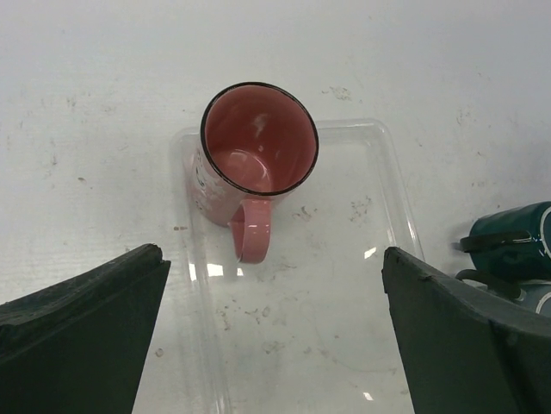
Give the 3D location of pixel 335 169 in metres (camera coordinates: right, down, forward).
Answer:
(0.067, -0.042, 0.415)

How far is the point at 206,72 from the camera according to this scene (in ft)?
1.317

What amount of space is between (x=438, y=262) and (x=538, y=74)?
375 millimetres

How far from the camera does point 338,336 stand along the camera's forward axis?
36.5 cm

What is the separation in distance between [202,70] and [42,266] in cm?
24.4

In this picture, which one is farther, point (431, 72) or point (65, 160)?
point (431, 72)

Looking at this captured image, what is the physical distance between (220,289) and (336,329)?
0.398 ft

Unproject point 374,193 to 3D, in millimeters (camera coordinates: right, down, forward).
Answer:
(112, -15, 422)

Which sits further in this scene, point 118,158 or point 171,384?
point 118,158

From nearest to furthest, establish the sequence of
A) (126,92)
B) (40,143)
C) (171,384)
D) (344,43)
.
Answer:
(171,384) → (40,143) → (126,92) → (344,43)

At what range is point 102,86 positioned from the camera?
36.6 cm

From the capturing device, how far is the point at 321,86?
0.440 meters

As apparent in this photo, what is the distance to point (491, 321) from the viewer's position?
7.3 centimetres

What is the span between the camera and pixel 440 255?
0.425 meters

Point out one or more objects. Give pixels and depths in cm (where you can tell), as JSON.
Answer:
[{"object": "pink mug", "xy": [258, 141], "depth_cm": 34.9}, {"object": "clear tray", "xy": [393, 167]}]

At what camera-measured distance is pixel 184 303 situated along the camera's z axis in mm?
334

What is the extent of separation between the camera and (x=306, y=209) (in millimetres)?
392

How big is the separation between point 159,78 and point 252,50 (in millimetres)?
111
